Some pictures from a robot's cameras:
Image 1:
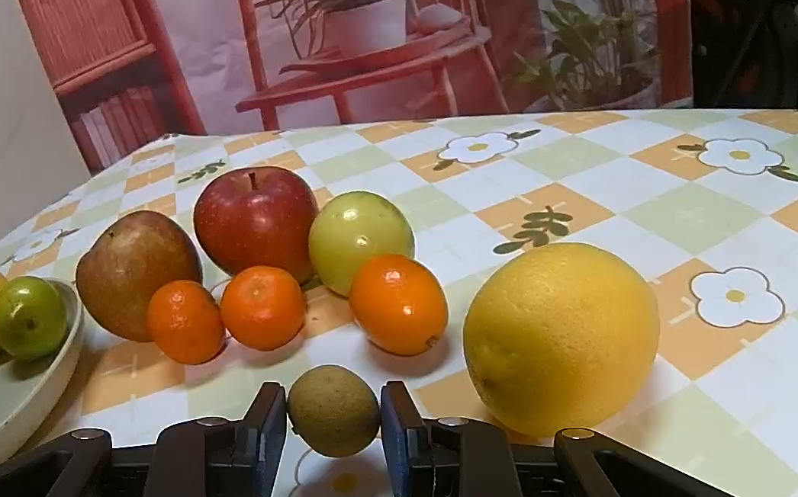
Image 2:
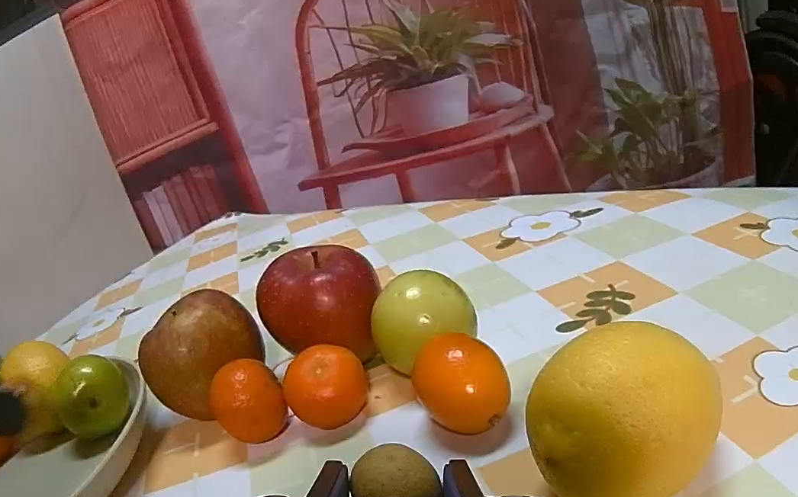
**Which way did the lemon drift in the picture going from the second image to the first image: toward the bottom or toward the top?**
Toward the top

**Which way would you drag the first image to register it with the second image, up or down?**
Down

